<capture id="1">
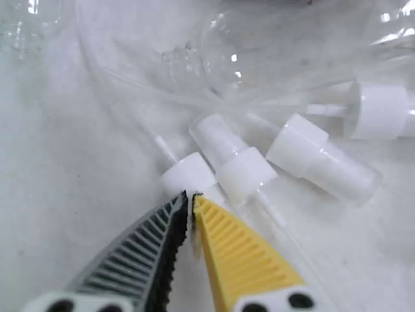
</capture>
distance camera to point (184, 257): 14.2 cm
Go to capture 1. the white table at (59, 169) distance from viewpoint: 16.8 cm
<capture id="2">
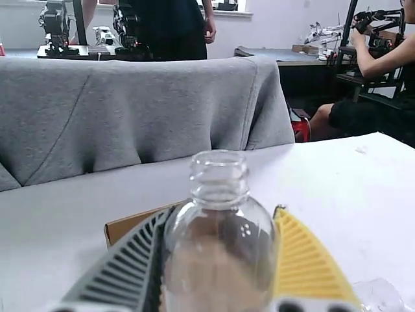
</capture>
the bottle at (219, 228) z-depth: 9.9 cm
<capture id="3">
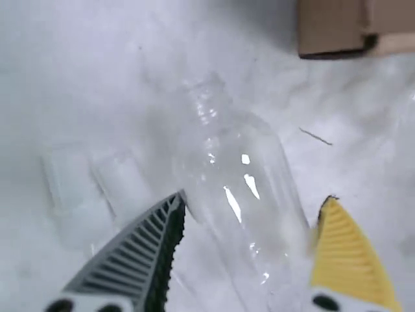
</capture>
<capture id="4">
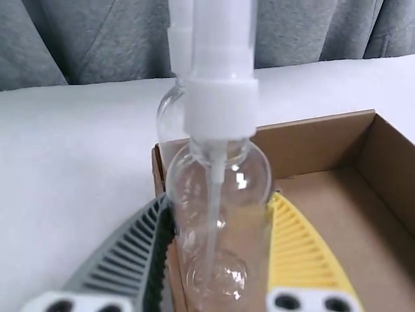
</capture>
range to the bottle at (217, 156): 9.6 cm
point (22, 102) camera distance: 32.9 cm
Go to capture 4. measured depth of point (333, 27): 36.7 cm
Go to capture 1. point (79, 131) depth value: 16.8 cm
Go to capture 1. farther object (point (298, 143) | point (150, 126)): point (150, 126)
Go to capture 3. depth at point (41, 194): 13.5 cm
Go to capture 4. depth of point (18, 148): 26.9 cm
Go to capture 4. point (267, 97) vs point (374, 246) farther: point (267, 97)
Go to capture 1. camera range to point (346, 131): 13.3 cm
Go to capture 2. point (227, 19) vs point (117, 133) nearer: point (117, 133)
